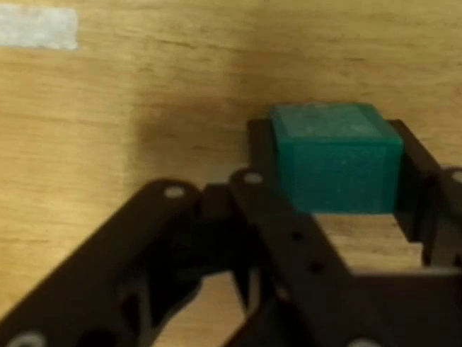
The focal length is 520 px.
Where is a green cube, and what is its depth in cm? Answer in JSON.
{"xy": [338, 172], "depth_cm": 14.3}
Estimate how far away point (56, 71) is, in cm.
16.8
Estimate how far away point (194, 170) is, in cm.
18.1
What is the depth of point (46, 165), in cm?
17.8
